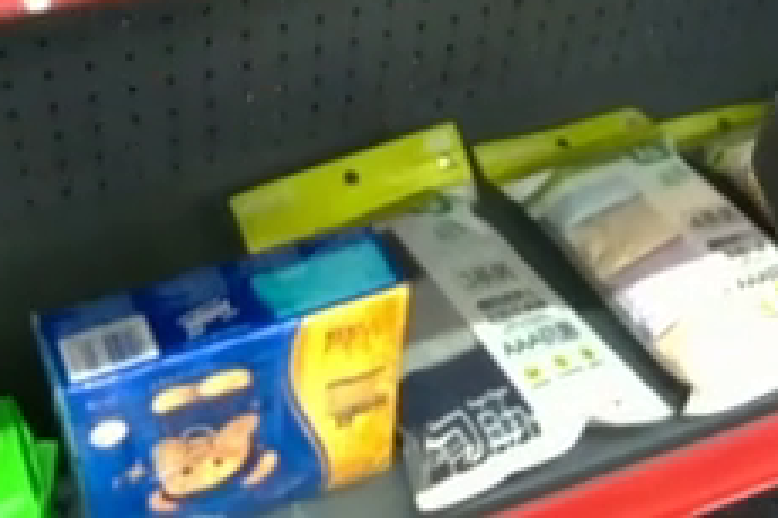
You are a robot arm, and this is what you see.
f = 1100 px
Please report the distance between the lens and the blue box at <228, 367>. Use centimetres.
about 47.9 centimetres
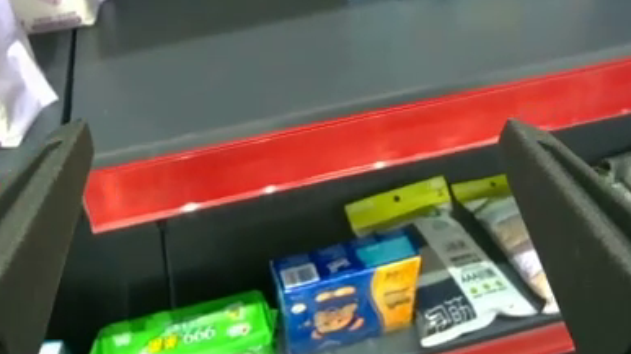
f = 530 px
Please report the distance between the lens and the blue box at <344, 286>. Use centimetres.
about 58.5 centimetres
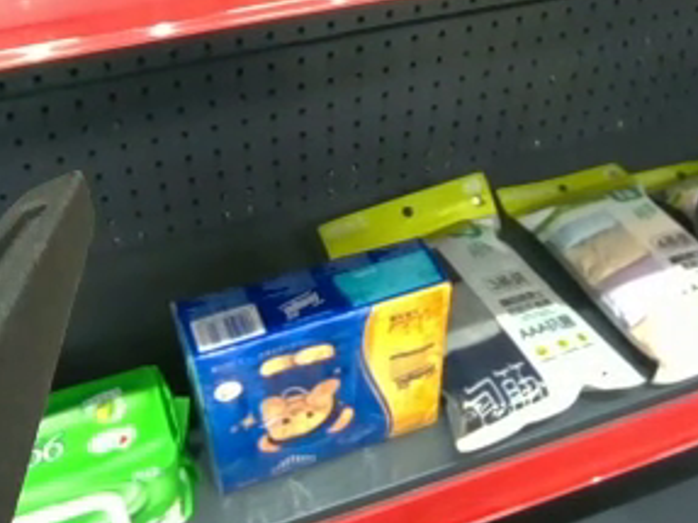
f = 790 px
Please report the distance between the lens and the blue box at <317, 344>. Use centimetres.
about 46.5 centimetres
